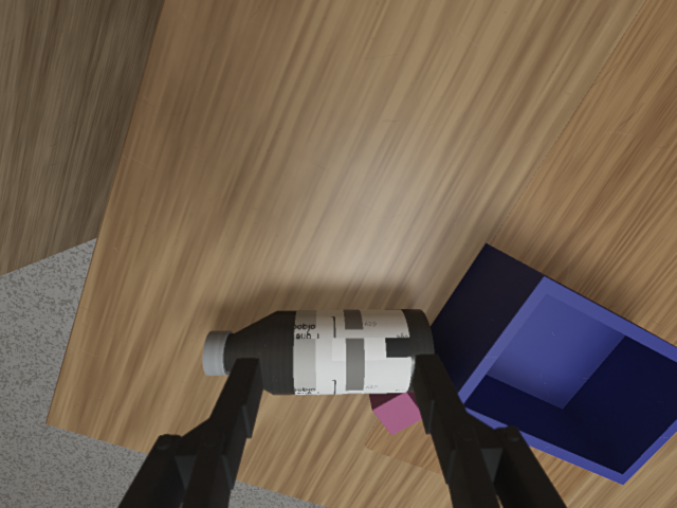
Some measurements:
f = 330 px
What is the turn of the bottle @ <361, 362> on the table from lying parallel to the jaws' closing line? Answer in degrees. 1 deg.
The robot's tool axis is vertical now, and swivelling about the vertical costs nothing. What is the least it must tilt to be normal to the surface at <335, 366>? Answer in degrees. 14 deg.
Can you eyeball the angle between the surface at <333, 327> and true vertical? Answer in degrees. 25 deg.
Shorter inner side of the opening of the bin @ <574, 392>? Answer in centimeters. 8.5 cm.
